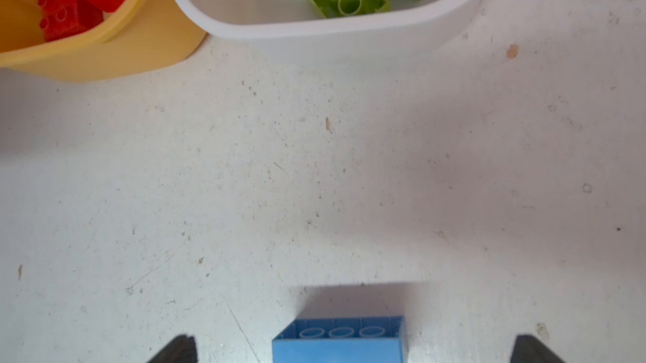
If the picture were mirrored horizontally, on which side of the red lego near (70, 16) would the blue brick near (334, 352) show up, left or right? -> Left.
Coming at the blue brick near (334, 352) from the side opposite the red lego near (70, 16): is that the left or right in the camera image? -> Right.
